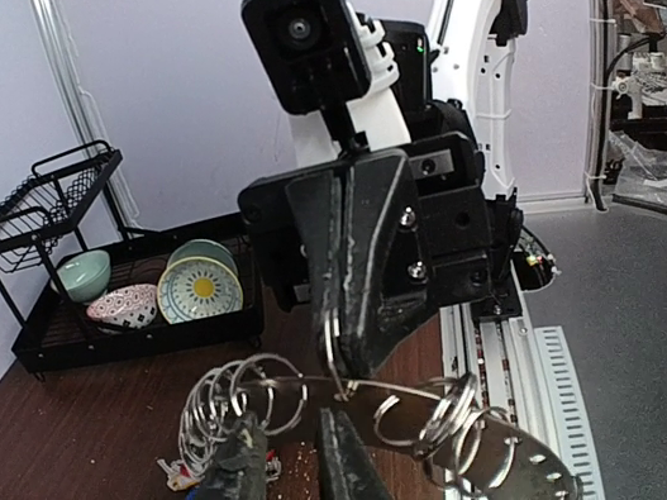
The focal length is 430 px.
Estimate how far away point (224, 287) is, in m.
0.613
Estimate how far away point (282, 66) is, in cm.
14.5
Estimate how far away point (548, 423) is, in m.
0.352
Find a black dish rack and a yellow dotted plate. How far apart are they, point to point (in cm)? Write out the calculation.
Black dish rack: pixel (15, 239), depth ≈ 46.2 cm
Yellow dotted plate: pixel (198, 287), depth ≈ 62.0 cm
Offset in the image plane ≈ 22.4 cm
Depth offset = 62.0 - 46.2 = 15.8 cm
Straight-line distance = sqrt(offset in the image plane^2 + depth offset^2) = sqrt(22.4^2 + 15.8^2) = 27.4 cm
